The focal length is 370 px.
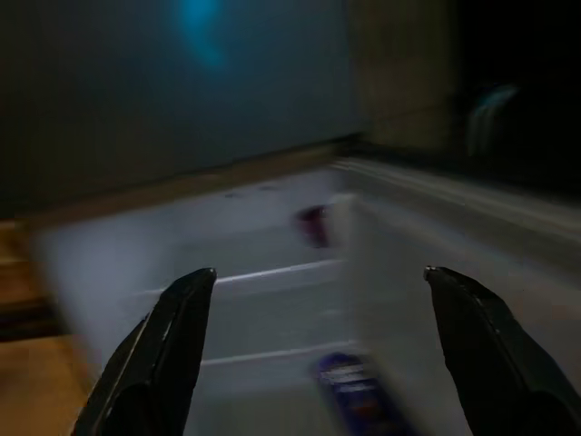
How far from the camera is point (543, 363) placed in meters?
0.069

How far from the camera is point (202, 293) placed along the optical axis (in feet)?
0.323

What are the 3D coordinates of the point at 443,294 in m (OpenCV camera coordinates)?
(0.042, 0.022, 0.100)

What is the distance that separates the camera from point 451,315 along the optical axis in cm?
9.5

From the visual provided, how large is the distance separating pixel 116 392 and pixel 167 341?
0.042 feet

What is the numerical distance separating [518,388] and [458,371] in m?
0.023

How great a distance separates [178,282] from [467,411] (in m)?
0.076

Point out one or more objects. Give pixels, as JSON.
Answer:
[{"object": "bar", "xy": [355, 400]}]

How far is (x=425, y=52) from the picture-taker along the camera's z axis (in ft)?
2.759

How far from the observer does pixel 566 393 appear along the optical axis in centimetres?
6.4

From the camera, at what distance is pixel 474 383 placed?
82mm

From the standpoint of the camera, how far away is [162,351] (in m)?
0.073

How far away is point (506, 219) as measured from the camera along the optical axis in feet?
0.635

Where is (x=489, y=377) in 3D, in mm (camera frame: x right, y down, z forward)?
(41, 34, 76)
